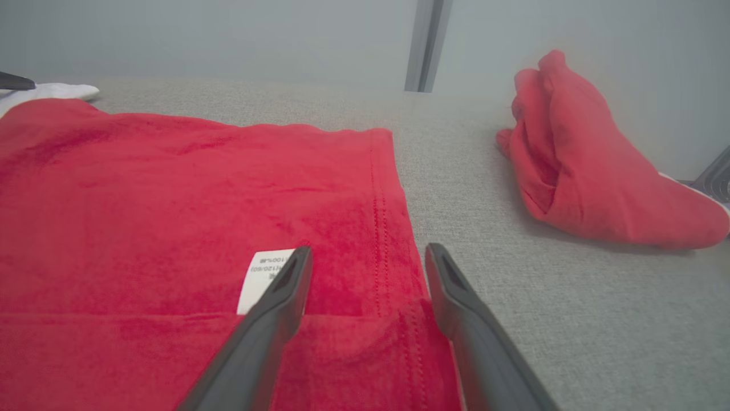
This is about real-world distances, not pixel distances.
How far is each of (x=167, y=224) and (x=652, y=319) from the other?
255mm

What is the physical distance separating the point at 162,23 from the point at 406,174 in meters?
0.624

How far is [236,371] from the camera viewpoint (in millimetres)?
61

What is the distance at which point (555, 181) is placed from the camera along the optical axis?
0.166 metres

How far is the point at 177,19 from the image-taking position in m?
0.507

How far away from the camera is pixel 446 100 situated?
0.300 meters

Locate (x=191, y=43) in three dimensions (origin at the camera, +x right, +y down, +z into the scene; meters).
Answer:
(-0.339, -0.363, 0.536)

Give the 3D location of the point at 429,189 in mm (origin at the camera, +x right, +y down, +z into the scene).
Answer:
(43, -26, 186)

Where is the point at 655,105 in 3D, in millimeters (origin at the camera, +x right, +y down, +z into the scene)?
(722, -305, 659)

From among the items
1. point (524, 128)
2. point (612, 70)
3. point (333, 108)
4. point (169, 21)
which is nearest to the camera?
point (524, 128)

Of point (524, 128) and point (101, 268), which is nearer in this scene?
point (101, 268)

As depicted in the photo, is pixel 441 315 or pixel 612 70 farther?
pixel 612 70

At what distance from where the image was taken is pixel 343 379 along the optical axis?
9.7cm

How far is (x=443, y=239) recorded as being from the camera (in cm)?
15.7

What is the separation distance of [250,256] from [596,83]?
836 mm

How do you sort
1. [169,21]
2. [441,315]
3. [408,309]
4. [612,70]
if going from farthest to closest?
[612,70] > [169,21] > [408,309] > [441,315]

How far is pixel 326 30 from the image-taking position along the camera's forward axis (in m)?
0.535

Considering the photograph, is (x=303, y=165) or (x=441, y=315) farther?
(x=303, y=165)

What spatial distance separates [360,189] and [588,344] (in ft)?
0.451

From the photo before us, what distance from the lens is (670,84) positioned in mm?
620

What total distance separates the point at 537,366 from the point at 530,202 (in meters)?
0.093

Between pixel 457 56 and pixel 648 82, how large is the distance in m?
0.473

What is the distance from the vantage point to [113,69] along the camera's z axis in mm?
554
